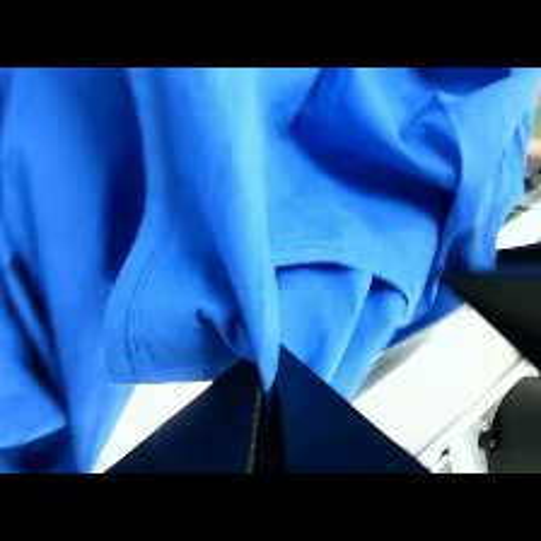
Measured from the camera, the point at (428,373) is 17.2 in away.
The distance from the camera to the point at (406,423) is 17.1 in.
The distance from the camera to the point at (423,358) is 16.9 in.
The actual distance between the point at (428,373) and the point at (421,438) is close to 2.1 in.
The picture puts the point at (498,344) at a depth of 19.0 in.
The camera sees the point at (445,423) at a depth of 18.2 in.
The picture puts the point at (448,327) at a depth of 17.1 in.
The depth of the point at (421,438) is 17.6 in.
